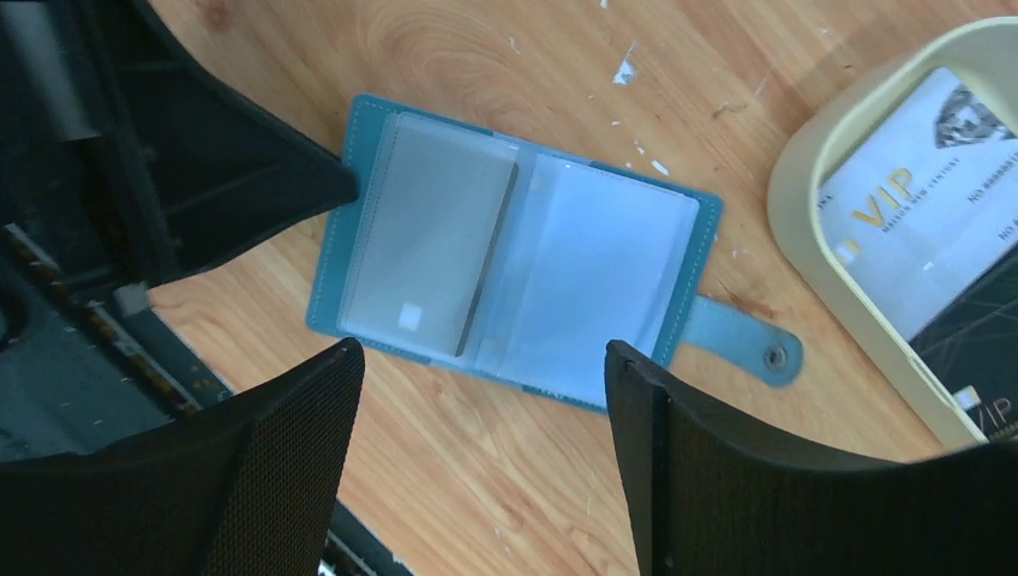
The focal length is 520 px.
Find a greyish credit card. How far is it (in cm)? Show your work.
Position in the image: (420, 258)
Endpoints: (394, 341), (458, 127)
Apparent size = √((458 − 394)² + (341 − 127)²) = 223 px
Real size ≈ 9.6 cm
Distance from the camera = focal length × real size / apparent size = 520 × 9.6 / 223 = 22.4 cm
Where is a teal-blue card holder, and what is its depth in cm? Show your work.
Position in the image: (515, 264)
Endpoints: (531, 392), (598, 163)
Apparent size = √((598 − 531)² + (392 − 163)²) = 239 px
Real size ≈ 10.3 cm
Distance from the camera = focal length × real size / apparent size = 520 × 10.3 / 239 = 22.4 cm
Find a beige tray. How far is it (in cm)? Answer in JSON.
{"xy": [803, 205], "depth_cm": 17.8}
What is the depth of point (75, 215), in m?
0.125
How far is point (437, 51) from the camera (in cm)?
21.3
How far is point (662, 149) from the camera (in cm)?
21.6
